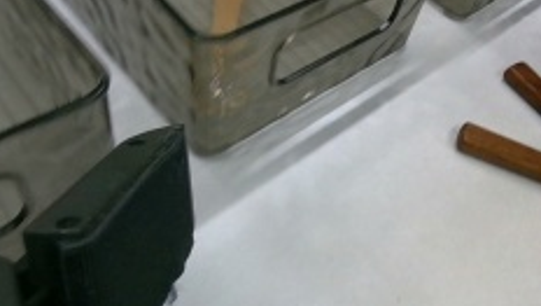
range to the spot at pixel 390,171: 24.7 centimeters
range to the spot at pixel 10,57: 26.1 centimeters
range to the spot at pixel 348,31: 29.8 centimeters
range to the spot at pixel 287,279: 21.2 centimeters
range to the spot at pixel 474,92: 28.5 centimeters
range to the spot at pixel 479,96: 28.3 centimeters
